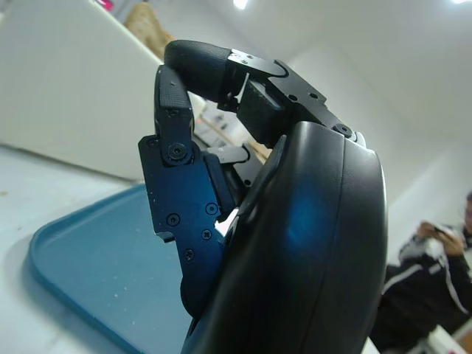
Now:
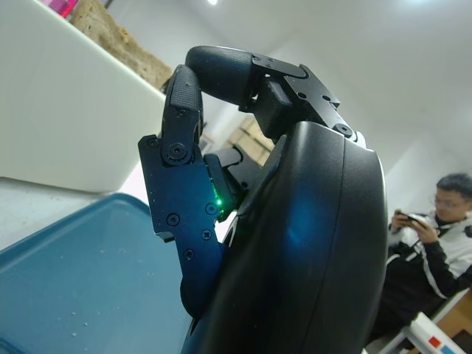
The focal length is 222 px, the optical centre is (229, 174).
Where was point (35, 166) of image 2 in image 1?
[83, 151]
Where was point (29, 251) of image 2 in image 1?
[79, 223]
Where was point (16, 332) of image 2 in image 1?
[70, 288]
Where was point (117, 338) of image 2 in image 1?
[151, 304]
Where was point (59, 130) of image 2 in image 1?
[106, 121]
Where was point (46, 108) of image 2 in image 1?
[98, 100]
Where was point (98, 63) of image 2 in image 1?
[143, 62]
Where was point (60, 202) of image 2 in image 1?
[102, 185]
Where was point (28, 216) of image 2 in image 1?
[76, 195]
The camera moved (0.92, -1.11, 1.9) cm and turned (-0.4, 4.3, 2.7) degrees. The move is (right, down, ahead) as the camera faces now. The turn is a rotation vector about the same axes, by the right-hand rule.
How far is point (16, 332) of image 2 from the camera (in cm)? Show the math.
In image 1: (70, 288)
Lens distortion: too large to triangulate
Estimated depth ≈ 12.8 cm
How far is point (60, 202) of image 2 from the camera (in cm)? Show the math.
In image 1: (102, 185)
Lens distortion: small
With the camera's turn undone = (102, 185) rotated by (0.4, -4.3, -2.7) degrees = (80, 191)
Shift in x = 80 - 60 = 20 px
Pixels from centre = 80 - 229 = -149 px
Depth = (focal length × move right - pixels from centre × move ahead) / shift = (222 × 0.92 - (-149) × 1.9) / 20 = (204.24 - (-283.1)) / 20 = 487.34 / 20 = 24.4 cm
